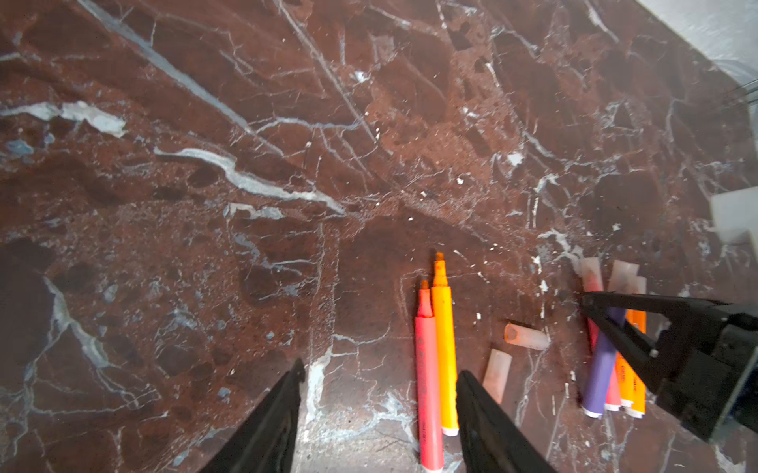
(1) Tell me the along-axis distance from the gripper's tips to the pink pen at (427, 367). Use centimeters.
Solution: 7.0
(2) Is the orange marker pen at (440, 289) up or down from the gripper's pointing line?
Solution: down
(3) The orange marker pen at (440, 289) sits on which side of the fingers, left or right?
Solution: right
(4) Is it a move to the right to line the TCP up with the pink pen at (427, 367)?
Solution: yes
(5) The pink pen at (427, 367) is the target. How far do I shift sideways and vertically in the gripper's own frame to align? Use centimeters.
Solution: right 3.8, then down 7.8
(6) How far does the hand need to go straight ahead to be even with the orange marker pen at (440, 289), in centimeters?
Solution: 10.5
